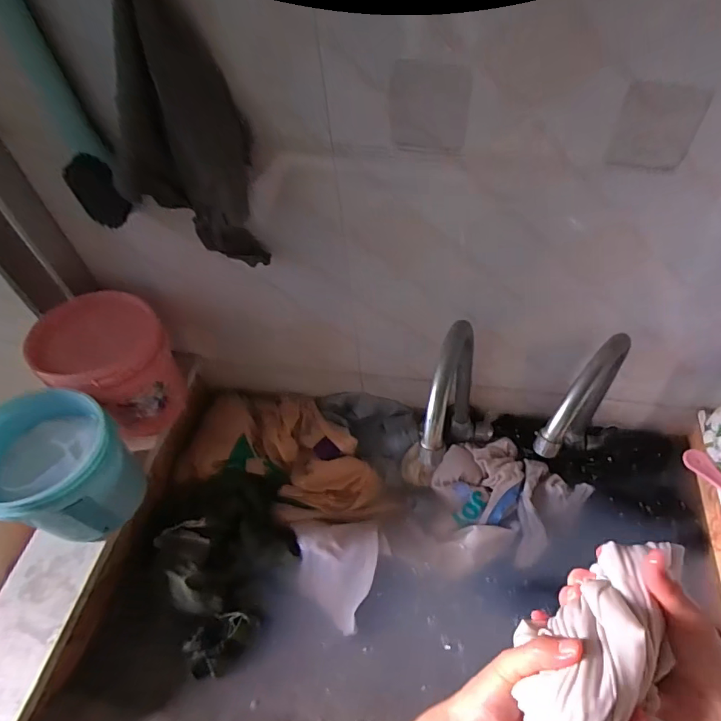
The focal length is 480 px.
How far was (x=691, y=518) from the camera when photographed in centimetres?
53.9

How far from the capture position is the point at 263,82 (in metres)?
0.404

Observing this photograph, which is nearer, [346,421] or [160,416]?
[160,416]

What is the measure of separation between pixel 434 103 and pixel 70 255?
0.425m

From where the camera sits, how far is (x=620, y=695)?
0.233 meters

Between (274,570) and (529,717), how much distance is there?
358 mm

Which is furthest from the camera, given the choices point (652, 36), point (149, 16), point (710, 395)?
point (710, 395)

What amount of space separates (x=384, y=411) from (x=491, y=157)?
1.196 feet

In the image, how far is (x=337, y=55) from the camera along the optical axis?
1.229 ft

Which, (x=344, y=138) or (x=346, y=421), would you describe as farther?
(x=346, y=421)

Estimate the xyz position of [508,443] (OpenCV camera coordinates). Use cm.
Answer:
(20.3, 11.5, 61.1)

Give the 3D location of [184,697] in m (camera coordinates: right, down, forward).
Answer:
(-0.174, 0.341, 0.467)

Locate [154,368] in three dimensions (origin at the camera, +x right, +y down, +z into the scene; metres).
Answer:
(-0.219, 0.016, 0.557)

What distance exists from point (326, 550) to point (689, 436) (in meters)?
0.513

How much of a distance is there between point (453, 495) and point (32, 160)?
1.844 feet

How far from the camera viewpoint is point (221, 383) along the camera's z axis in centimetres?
70.0

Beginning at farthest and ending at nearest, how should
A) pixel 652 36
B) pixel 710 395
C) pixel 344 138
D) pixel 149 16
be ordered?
pixel 710 395
pixel 344 138
pixel 149 16
pixel 652 36

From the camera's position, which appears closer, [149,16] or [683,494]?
[149,16]

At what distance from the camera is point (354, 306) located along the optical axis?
1.869 ft

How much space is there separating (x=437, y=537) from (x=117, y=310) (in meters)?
0.445

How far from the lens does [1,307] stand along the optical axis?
103.2 cm

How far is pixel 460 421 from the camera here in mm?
611

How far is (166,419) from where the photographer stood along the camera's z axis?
0.590 m
